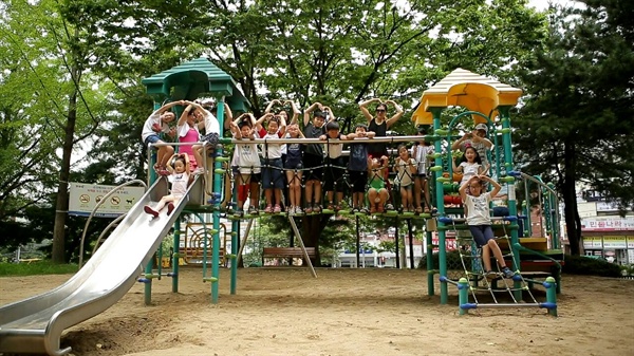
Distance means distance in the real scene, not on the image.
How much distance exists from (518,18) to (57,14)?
591 inches

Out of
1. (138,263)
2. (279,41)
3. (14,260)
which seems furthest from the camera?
(14,260)

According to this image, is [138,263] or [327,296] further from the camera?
[327,296]

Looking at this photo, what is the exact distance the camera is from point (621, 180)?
1509 cm

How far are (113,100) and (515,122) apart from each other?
1424 cm

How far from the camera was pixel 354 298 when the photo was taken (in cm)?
828

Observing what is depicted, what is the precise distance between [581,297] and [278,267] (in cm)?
916

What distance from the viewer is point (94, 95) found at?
61.7 ft

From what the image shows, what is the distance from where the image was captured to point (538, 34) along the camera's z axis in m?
14.6

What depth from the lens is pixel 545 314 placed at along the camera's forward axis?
6227 mm

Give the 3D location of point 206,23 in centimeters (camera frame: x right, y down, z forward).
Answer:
(-290, -405, 1334)

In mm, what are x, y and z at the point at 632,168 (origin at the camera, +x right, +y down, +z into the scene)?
(8172, -246, 13172)

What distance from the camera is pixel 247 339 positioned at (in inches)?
193

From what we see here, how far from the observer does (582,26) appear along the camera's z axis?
1179cm

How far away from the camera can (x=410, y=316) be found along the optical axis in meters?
6.29

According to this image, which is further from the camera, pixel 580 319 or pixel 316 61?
pixel 316 61

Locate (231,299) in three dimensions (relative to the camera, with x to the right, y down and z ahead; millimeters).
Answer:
(-1361, 1944, 8133)

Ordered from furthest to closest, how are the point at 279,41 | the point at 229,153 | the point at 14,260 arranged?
1. the point at 14,260
2. the point at 229,153
3. the point at 279,41

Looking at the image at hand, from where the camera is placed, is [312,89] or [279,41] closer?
[279,41]

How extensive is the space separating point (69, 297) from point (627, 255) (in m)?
39.7

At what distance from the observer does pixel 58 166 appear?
2227 centimetres

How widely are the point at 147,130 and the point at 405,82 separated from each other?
31.0ft

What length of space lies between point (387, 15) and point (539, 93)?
203 inches
